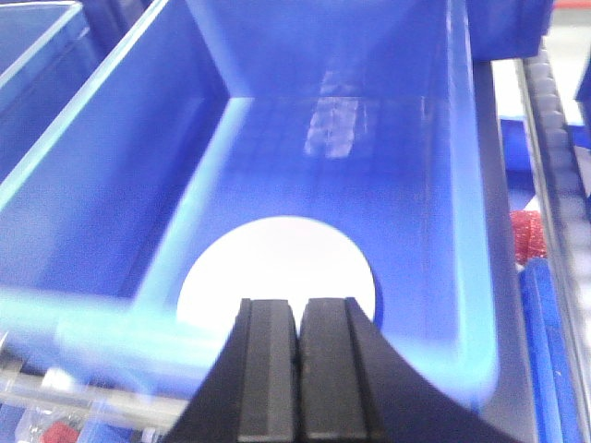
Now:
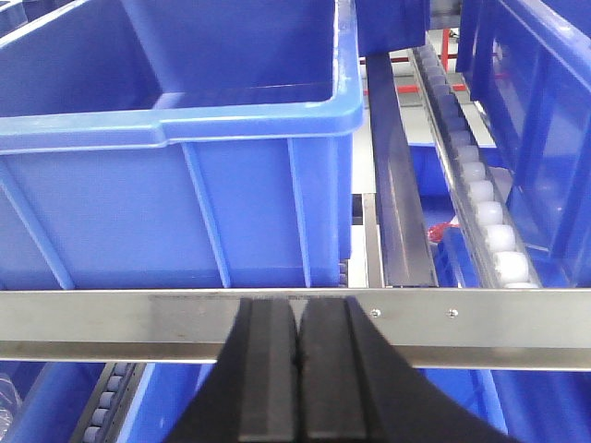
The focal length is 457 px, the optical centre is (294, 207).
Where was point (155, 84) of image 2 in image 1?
[223, 89]
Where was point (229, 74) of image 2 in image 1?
[304, 83]
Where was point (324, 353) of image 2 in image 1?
on the gripper
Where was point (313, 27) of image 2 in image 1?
[407, 42]
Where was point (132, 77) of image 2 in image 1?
[200, 88]
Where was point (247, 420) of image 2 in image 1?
on the gripper
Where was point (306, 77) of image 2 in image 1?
[391, 92]
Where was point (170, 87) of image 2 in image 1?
[239, 92]
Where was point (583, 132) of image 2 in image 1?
out of view
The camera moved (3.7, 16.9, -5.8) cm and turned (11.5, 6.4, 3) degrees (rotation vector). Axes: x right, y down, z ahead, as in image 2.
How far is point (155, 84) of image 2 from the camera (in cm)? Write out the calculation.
In image 1: (223, 89)
Lens distortion: small
With the camera's turn undone = (223, 89) rotated by (-11.5, -6.4, -3) degrees = (169, 187)
Shift in y = 187 - 84 = 103 px
Pixels from centre = 187 - 207 = -20 px
Depth = (focal length * move down - pixels from centre * move ahead) / shift = (457 * 16.9 - (-20) * (-5.8)) / 103 = (7723.3 - 116) / 103 = 7607.3 / 103 = 73.9 cm
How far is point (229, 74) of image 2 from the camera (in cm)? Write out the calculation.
In image 1: (304, 83)
Lens distortion: small
With the camera's turn undone = (304, 83) rotated by (-11.5, -6.4, -3) degrees = (249, 178)
Shift in y = 178 - 74 = 104 px
Pixels from centre = 178 - 207 = -29 px
Depth = (focal length * move down - pixels from centre * move ahead) / shift = (457 * 16.9 - (-29) * (-5.8)) / 104 = (7723.3 - 168.2) / 104 = 7555.1 / 104 = 72.6 cm
